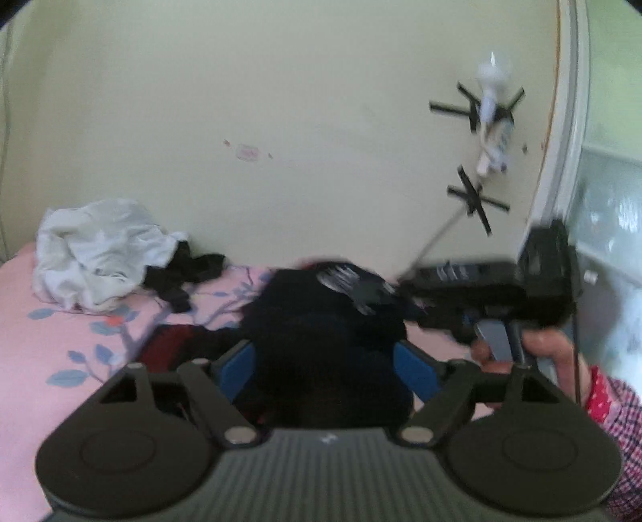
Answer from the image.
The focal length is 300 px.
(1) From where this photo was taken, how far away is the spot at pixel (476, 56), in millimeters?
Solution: 470
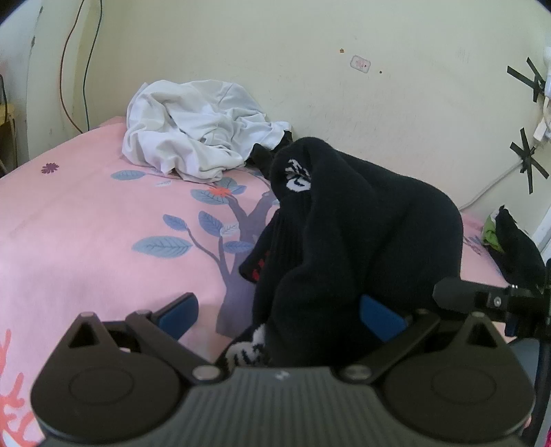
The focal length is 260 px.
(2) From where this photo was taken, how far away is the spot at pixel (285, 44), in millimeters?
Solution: 336
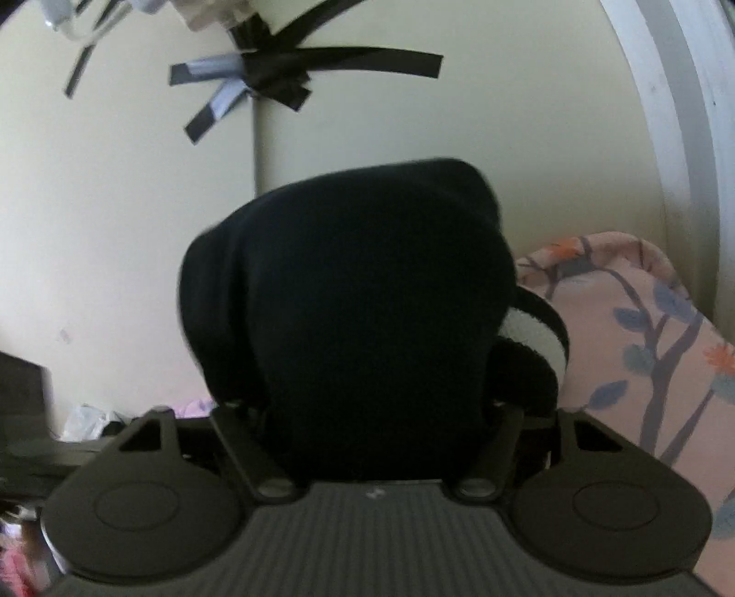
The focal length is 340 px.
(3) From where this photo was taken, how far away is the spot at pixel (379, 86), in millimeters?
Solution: 175
